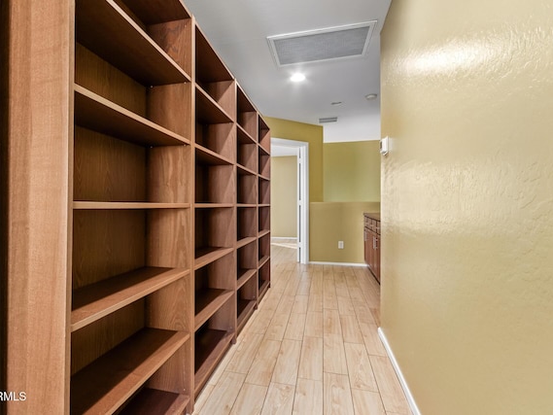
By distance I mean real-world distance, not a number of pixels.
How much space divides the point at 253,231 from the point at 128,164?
1528 mm

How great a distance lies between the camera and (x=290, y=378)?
1562 millimetres

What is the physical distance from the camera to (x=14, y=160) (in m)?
0.70

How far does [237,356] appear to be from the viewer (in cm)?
178

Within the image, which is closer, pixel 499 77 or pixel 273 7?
pixel 499 77

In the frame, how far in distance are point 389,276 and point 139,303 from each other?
5.01ft

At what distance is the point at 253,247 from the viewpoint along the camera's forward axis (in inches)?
103

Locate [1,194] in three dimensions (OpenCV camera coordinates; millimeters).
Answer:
(-746, -34, 704)

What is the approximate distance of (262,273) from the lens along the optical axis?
3143mm

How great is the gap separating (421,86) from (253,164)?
5.25 ft

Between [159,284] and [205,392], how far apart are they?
0.79 meters

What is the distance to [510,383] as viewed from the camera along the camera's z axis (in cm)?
67

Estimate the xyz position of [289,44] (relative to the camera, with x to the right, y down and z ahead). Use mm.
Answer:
(102, -1363, 2249)

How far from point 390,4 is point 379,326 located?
7.60ft

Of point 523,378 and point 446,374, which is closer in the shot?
point 523,378

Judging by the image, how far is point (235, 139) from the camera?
1.94 m

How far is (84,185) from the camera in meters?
1.02

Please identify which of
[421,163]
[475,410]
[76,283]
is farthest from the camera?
[421,163]

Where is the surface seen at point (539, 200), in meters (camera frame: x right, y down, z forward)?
(0.56, -0.01, 0.59)

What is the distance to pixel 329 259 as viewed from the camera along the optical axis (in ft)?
14.5

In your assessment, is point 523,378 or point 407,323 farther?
point 407,323

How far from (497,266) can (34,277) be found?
1.22 m

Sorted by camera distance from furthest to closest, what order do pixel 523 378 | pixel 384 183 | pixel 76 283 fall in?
pixel 384 183
pixel 76 283
pixel 523 378
